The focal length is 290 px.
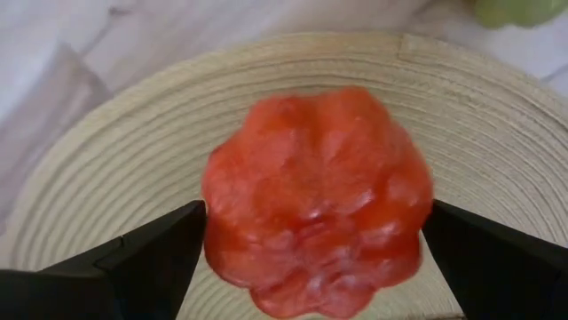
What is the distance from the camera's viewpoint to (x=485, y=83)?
0.390 ft

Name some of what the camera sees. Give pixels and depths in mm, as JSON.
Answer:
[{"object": "bumpy red-orange fruit", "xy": [317, 200], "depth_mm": 78}]

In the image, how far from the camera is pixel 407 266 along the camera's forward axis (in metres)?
0.09

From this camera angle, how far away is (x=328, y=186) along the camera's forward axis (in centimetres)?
7.9

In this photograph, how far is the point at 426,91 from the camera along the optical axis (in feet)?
0.39

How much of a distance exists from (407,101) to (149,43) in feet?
0.35

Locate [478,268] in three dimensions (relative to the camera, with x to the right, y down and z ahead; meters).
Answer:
(0.053, 0.029, 0.078)

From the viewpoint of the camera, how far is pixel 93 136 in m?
0.12

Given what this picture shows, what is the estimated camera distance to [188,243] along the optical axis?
0.299 ft

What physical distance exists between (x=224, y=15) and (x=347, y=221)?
3.45 inches

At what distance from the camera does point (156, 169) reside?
0.13 metres

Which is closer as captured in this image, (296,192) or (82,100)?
(296,192)

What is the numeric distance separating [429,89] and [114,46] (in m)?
0.13

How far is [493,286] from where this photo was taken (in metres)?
0.07

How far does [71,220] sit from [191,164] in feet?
0.23

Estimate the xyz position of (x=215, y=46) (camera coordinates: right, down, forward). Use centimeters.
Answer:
(-2.8, -4.5, 11.2)

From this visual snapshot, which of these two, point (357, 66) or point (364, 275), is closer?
point (364, 275)

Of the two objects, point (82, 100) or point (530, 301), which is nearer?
point (530, 301)
